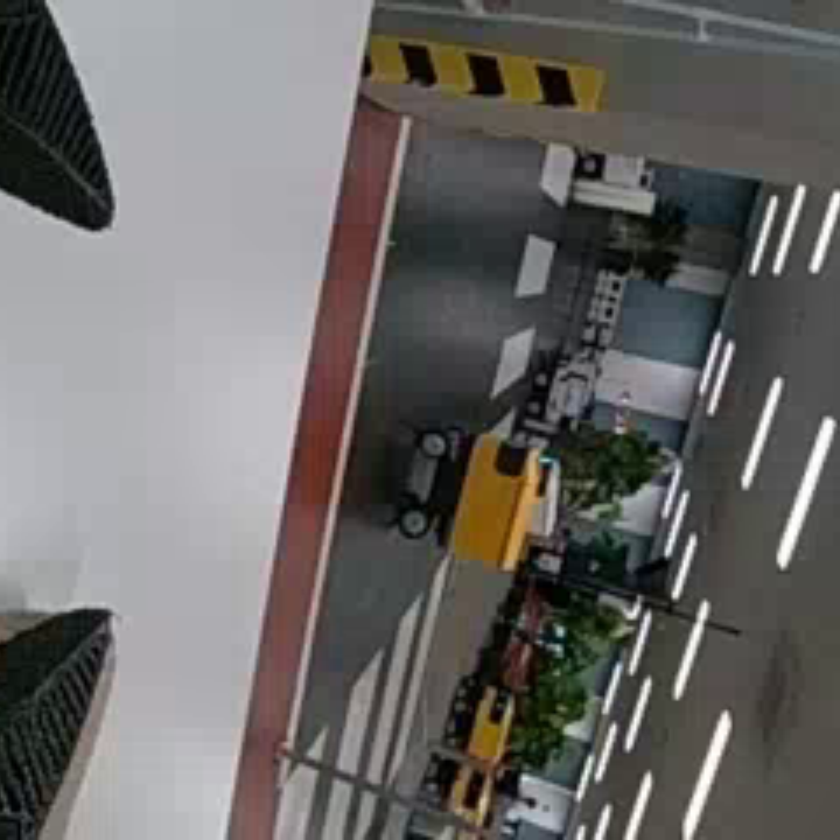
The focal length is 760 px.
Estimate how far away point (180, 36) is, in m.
0.34
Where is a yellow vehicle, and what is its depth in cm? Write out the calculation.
Location: (502, 481)
Endpoints: (483, 561), (511, 445)
Size in the image = √((511 − 483)² + (561 − 445)²) = 119 px
Actual size ≈ 69.6 cm
Distance = focal length × actual size ÷ size in the image = 760 × 69.6 ÷ 119 = 444.5 cm
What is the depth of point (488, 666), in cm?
1128.3
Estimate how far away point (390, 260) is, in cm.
348.3
